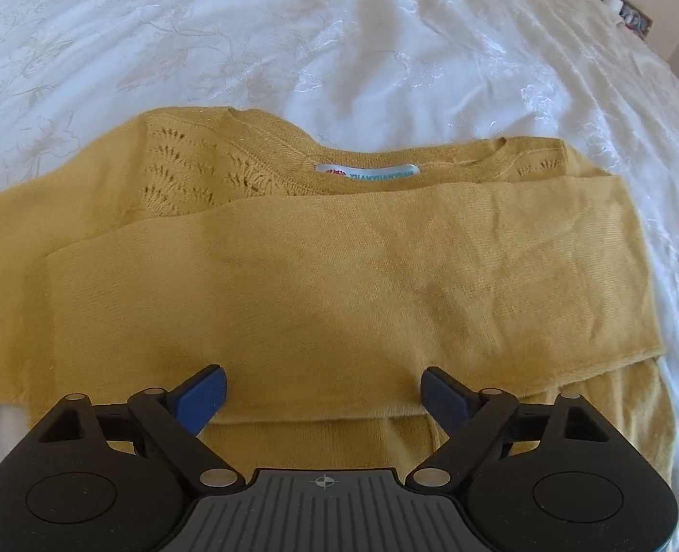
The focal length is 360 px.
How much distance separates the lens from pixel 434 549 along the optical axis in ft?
0.140

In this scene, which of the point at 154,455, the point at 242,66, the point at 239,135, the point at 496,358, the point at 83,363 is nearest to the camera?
the point at 154,455

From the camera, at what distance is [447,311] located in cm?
16.5

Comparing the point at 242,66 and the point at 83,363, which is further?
the point at 242,66

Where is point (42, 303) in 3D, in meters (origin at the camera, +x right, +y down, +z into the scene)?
(-0.151, 0.013, 0.139)

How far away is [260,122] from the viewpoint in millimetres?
187

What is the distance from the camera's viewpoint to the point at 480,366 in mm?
158

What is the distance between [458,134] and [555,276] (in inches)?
4.55

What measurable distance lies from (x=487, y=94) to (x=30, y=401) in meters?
0.368

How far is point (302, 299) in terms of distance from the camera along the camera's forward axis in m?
0.156

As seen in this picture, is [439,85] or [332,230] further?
[439,85]

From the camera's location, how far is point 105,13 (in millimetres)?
270

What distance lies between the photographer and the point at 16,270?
14.3 centimetres

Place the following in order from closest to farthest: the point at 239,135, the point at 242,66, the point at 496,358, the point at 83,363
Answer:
the point at 83,363 < the point at 496,358 < the point at 239,135 < the point at 242,66

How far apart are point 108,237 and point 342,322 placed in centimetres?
12.2

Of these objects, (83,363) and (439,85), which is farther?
(439,85)

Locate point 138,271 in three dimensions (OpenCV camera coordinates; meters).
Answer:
(-0.092, -0.003, 0.149)

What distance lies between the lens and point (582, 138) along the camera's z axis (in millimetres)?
260

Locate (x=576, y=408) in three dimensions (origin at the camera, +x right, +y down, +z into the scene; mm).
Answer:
(66, 35, 79)

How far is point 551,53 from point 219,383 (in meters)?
0.530

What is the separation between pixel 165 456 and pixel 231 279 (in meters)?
0.099

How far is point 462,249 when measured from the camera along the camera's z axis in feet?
0.590

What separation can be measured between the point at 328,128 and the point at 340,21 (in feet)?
0.547
